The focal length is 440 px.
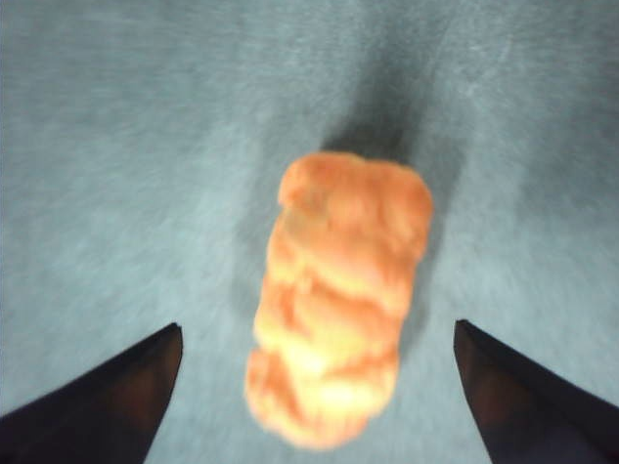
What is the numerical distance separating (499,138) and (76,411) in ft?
0.515

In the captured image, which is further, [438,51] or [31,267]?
[31,267]

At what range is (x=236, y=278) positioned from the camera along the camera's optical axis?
203 millimetres

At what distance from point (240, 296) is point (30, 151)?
12.6 centimetres

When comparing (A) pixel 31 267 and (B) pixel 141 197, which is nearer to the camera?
(B) pixel 141 197

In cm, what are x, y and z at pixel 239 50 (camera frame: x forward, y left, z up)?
(18.5, 2.9, 7.6)

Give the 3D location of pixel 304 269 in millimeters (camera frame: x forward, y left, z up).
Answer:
(141, 2, -12)

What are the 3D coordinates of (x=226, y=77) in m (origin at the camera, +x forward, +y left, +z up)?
(0.189, 0.035, 0.066)

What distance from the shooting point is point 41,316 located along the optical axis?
0.235 meters

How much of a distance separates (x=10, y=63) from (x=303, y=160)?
0.162 metres

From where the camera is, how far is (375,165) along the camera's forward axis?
5.97 inches

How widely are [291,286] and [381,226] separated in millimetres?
35

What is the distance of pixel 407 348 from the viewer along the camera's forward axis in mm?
188

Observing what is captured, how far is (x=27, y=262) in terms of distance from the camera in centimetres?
23.1

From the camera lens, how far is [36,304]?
234mm

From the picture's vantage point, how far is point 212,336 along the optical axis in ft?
0.694

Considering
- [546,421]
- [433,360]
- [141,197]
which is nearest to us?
[546,421]

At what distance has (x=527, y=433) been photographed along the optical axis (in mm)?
86

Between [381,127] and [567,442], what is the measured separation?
0.129m

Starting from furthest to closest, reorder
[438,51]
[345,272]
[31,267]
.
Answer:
[31,267], [438,51], [345,272]

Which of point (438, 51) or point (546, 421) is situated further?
point (438, 51)

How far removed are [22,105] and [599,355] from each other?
0.277 metres

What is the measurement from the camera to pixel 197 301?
0.210 metres
